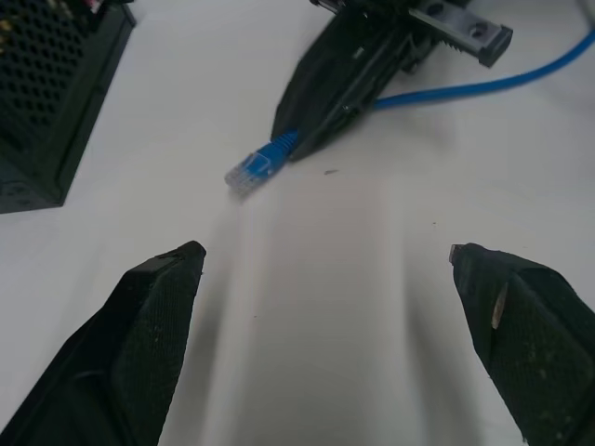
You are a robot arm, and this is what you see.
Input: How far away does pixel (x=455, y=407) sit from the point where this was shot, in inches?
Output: Pixel (x=455, y=407) lies at roughly 4.7 inches from the camera.
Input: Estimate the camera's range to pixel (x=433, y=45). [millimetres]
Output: Relative to the camera, pixel (x=433, y=45) sits at a depth of 171 millimetres.
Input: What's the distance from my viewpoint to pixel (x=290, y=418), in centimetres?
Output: Looking through the camera, pixel (x=290, y=418) is about 12.3 centimetres away.
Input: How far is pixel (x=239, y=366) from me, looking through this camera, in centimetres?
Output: From the viewpoint of this photo, pixel (x=239, y=366) is 13.5 centimetres away.
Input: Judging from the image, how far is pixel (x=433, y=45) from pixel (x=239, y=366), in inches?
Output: distance from pixel (x=433, y=45) to pixel (x=239, y=366) is roughly 6.5 inches
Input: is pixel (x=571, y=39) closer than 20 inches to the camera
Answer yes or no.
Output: yes
